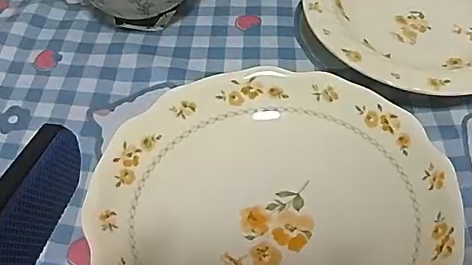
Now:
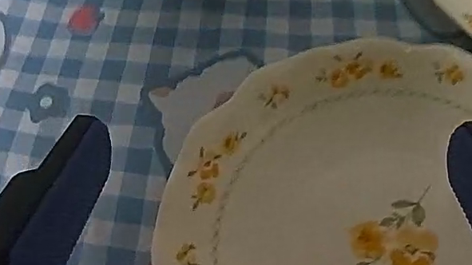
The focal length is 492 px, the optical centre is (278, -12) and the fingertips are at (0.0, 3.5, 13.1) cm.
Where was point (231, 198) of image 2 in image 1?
[147, 182]
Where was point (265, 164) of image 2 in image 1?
[175, 159]
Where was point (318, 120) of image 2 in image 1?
[218, 128]
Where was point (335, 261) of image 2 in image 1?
[227, 233]
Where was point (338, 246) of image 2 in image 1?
[231, 222]
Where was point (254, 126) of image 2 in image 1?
[167, 131]
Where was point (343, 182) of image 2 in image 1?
[237, 175]
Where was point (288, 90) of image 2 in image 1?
[195, 105]
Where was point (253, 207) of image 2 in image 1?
[164, 190]
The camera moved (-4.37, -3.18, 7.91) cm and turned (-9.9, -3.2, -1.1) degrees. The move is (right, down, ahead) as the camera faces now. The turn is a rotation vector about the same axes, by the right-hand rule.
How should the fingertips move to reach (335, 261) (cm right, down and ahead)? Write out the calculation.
Same point in image 1: (227, 233)
Lens distortion: large, but it has little effect on this depth
Corrected for the turn = (227, 233) rotated by (9.9, 3.2, 1.1) degrees = (254, 133)
Parallax in y = 133 - 261 = -128 px
Pixels from centre = 133 - (-12) = 145 px
Depth = (focal length × move down - pixels from centre × move ahead) / parallax = (492 × (-3.18) - 145 × 7.91) / (-128) = (-1564.56 - 1146.95) / (-128) = -2711.51 / (-128) = 21.2 cm
Right of the camera ≈ 2.8 cm
Down from the camera ≈ 13.3 cm
Offset = (right, down, depth) - fingertips = (2.8, 13.3, 21.2) - (0.0, 3.5, 13.1) = (2.8, 9.8, 8.1) cm
If I closed now, would that point be between the fingertips? no
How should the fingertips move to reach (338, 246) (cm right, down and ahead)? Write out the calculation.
Same point in image 1: (231, 222)
Lens distortion: large, but it has little effect on this depth
Corrected for the turn = (231, 222) rotated by (9.9, 3.2, 1.1) degrees = (257, 123)
Parallax in y = 123 - 246 = -123 px
Pixels from centre = 123 - (-12) = 135 px
Depth = (focal length × move down - pixels from centre × move ahead) / parallax = (492 × (-3.18) - 135 × 7.91) / (-123) = (-1564.56 - 1067.85) / (-123) = -2632.41 / (-123) = 21.4 cm
Right of the camera ≈ 2.9 cm
Down from the camera ≈ 12.5 cm
Offset = (right, down, depth) - fingertips = (2.9, 12.5, 21.4) - (0.0, 3.5, 13.1) = (2.9, 9.0, 8.3) cm
If I closed now, would that point be between the fingertips? no
